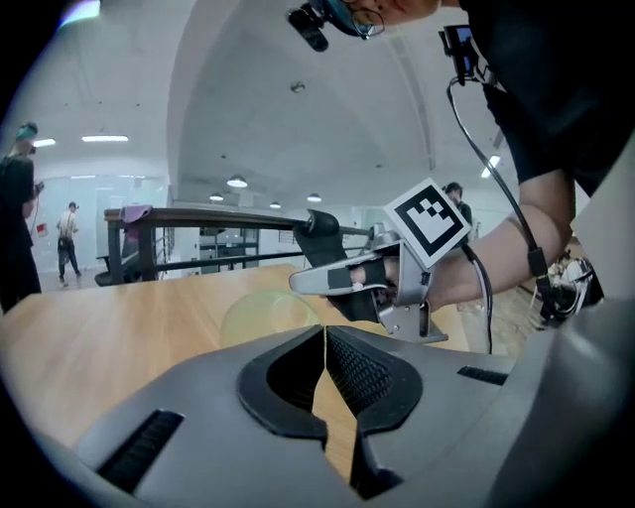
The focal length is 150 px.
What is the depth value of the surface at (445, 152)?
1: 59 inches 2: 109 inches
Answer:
2: 109 inches
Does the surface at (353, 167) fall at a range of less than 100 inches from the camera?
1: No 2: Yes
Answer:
1: No
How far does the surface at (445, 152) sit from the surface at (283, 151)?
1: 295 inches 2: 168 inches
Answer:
2: 168 inches
